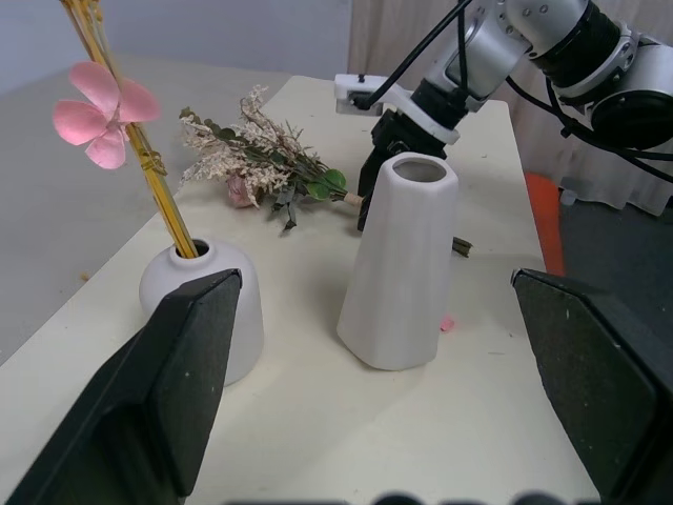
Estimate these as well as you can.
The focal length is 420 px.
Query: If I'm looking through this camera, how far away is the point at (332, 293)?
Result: 14.0 inches
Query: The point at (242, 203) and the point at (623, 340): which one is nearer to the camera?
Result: the point at (623, 340)
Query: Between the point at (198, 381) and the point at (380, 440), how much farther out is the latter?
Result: 7.4 inches
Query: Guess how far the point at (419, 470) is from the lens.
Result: 9.8 inches
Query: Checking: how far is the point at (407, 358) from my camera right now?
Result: 11.5 inches
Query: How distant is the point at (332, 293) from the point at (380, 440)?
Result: 5.2 inches
